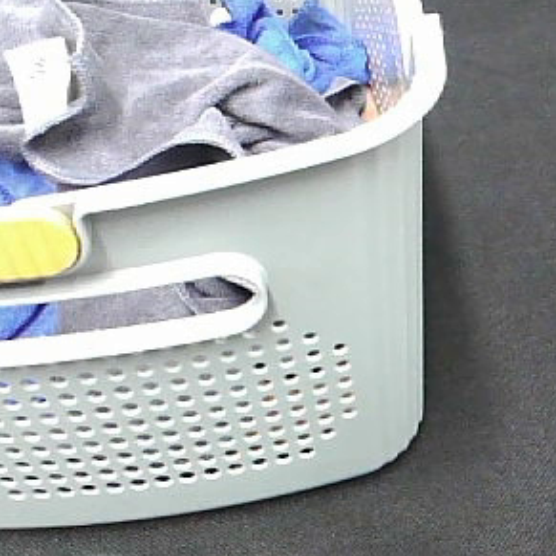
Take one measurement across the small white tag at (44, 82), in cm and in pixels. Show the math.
Real span: about 2.5 cm
Opposite edges: (18, 90), (70, 76)
Span in the image = sqrt((70 - 18)^2 + (90 - 76)^2) = 54 px
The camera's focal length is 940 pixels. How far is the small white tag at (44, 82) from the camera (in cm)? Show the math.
Depth = focal length * real span / span in the image = 940 * 2.5 / 54 = 43.5 cm
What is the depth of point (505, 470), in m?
0.428
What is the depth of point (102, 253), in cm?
28.1
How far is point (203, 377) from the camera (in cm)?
34.3
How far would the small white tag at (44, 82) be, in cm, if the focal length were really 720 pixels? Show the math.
Depth = focal length * real span / span in the image = 720 * 2.5 / 54 = 33.3 cm
